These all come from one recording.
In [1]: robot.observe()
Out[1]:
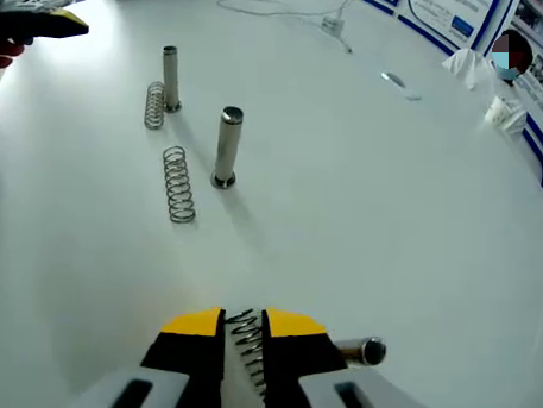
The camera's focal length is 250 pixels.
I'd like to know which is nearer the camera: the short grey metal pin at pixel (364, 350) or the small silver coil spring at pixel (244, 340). the short grey metal pin
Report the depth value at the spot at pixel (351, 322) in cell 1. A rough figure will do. 5 in
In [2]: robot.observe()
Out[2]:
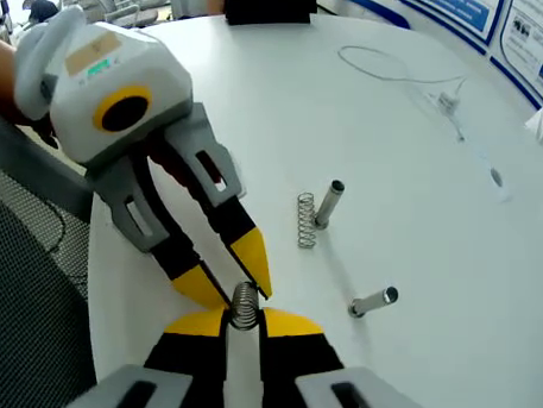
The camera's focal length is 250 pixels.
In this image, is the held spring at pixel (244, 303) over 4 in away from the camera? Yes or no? yes
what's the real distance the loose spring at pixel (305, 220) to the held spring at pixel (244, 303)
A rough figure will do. 5 in
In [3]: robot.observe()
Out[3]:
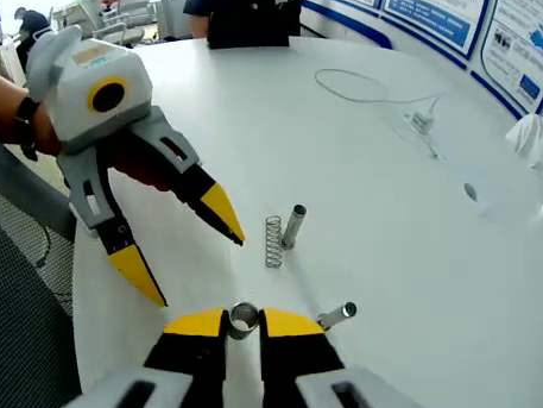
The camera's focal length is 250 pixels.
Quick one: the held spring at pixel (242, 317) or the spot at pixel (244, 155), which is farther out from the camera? the spot at pixel (244, 155)
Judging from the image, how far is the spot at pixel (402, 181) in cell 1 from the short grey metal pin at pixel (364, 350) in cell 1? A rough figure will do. 7 in
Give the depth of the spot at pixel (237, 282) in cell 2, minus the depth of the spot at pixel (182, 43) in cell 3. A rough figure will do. -15 in
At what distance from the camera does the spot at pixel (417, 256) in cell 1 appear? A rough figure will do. 7 in
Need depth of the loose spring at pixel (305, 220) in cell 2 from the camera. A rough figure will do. 9 in
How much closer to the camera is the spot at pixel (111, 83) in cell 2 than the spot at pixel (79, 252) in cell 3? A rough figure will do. 5 in
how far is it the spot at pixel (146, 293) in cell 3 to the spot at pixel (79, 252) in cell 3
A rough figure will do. 5 in
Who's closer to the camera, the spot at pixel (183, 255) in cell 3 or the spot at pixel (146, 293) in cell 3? the spot at pixel (146, 293) in cell 3
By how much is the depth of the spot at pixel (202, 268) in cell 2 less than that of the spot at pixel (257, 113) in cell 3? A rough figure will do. 10 in
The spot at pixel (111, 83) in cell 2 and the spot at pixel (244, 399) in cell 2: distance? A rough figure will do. 8 in
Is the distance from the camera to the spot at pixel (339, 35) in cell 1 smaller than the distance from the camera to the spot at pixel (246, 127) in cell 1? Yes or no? no
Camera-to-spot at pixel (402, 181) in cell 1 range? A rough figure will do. 8 in
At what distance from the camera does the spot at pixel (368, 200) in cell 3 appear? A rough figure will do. 12 in
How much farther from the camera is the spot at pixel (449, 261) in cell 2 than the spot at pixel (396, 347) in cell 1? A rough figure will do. 4 in
